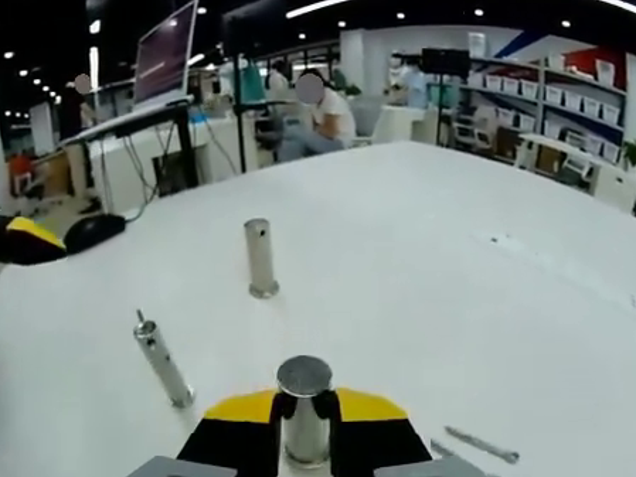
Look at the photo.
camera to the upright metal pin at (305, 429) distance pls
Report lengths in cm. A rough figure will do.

11 centimetres

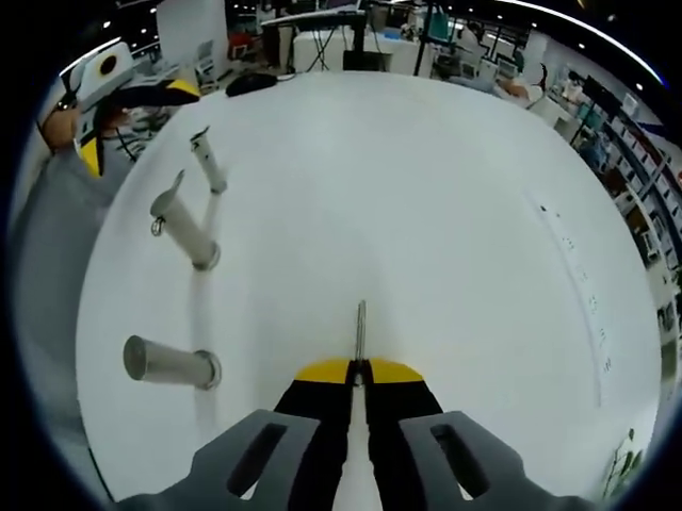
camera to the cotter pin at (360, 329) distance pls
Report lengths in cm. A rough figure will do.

13 centimetres

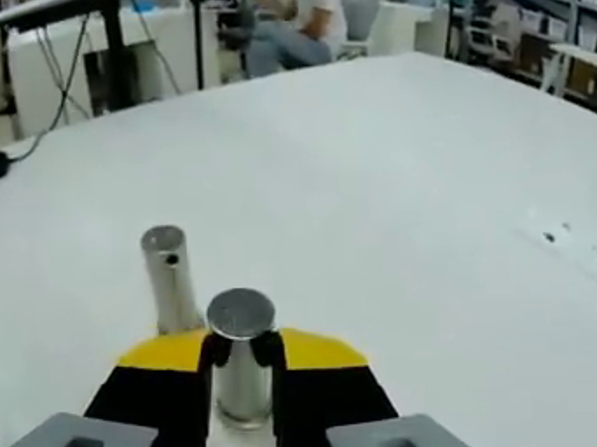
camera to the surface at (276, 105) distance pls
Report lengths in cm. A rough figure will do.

47 centimetres

